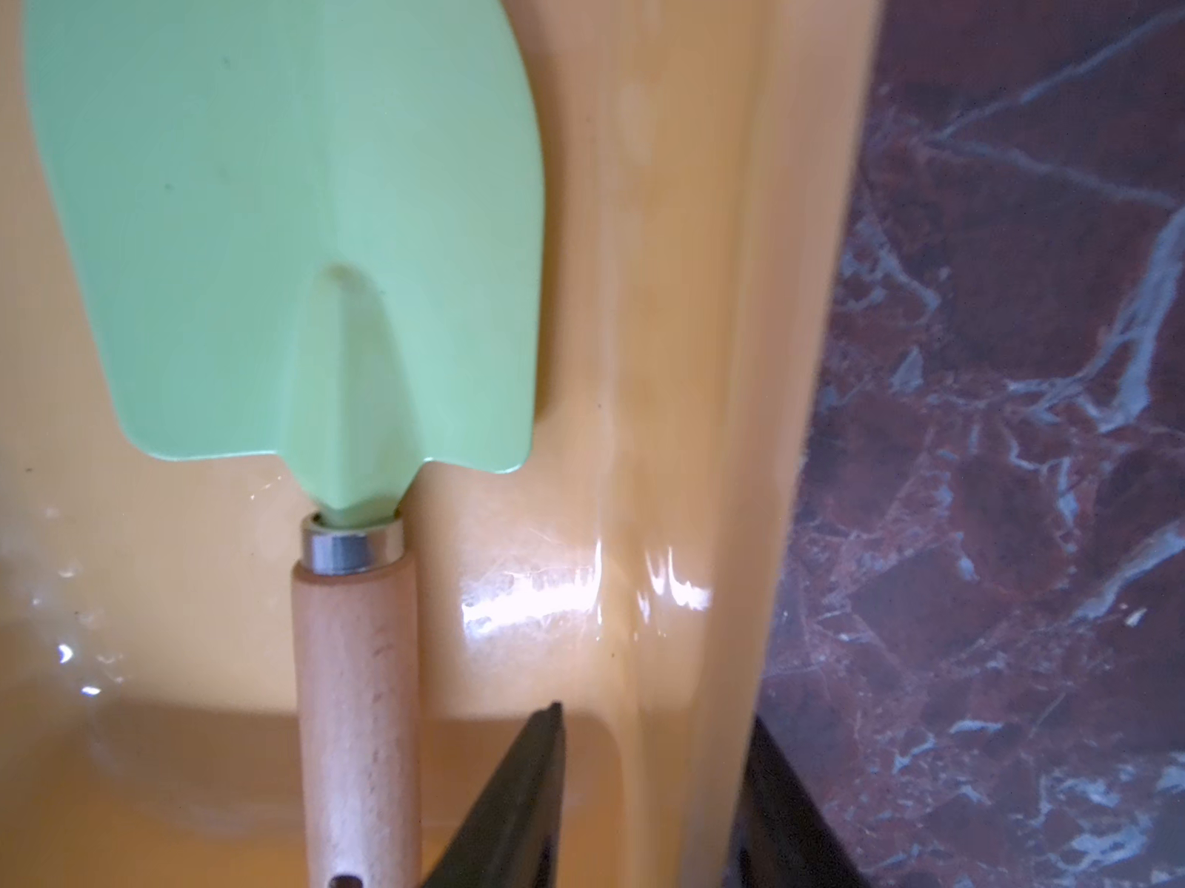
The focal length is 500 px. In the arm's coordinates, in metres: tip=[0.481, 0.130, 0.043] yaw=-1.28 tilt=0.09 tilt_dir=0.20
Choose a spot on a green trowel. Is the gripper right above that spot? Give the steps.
Green trowel: pixel (294, 168)
Going straight down, the gripper lands at: (643, 630)
Offset right in the image ≈ -0.058 m
Offset up in the image ≈ 0.092 m
Image right, in the arm's axes = (cos(yaw), sin(yaw)) = (cos(-1.28), sin(-1.28)) = (0.287, -0.958)
Image up, in the arm's axes = (-sin(yaw), cos(yaw)) = (0.958, 0.287)
Move = offset right × image right + offset up × image up = -0.058 × (0.287, -0.958) + 0.092 × (0.958, 0.287) = (0.071, 0.082) m
Target = tip + move = (0.481, 0.130) + (0.071, 0.082) = (0.552, 0.212) m
Length of the move = √(0.071² + 0.082²) = 0.108 m
Lined up (within 0.02 m)? 0.108 ≥ 0.02, so no
